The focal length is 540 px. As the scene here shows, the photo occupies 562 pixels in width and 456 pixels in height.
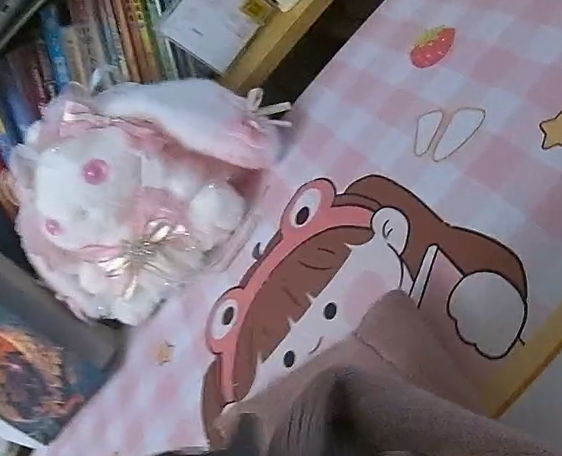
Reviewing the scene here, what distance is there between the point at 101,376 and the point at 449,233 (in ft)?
1.13

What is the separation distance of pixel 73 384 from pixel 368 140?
34.0 centimetres

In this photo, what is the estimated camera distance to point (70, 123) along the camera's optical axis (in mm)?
372

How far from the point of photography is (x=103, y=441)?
43.2cm

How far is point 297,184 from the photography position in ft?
1.27

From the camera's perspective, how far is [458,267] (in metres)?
0.24

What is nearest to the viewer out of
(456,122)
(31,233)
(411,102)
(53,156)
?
(456,122)

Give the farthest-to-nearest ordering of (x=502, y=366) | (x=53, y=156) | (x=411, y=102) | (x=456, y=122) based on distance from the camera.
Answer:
1. (x=53, y=156)
2. (x=411, y=102)
3. (x=456, y=122)
4. (x=502, y=366)

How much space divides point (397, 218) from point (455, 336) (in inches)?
3.36

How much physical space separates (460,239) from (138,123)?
0.24 meters

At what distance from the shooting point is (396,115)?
1.108 feet

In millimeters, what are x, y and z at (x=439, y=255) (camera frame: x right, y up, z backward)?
(76, -12, -255)

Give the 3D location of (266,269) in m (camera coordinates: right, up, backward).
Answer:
(-0.010, -0.027, -0.364)

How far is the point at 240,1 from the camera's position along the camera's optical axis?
18.39 inches

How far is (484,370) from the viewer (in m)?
0.21

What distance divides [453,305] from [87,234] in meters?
0.28

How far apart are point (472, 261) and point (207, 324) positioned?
213 millimetres

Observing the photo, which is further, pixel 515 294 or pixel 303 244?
pixel 303 244

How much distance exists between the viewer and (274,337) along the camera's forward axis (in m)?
0.32

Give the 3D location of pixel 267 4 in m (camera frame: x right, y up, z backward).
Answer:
(-0.013, 0.206, -0.475)

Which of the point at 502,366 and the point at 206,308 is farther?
the point at 206,308

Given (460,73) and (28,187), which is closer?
(460,73)

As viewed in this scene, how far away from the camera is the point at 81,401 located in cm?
48.1
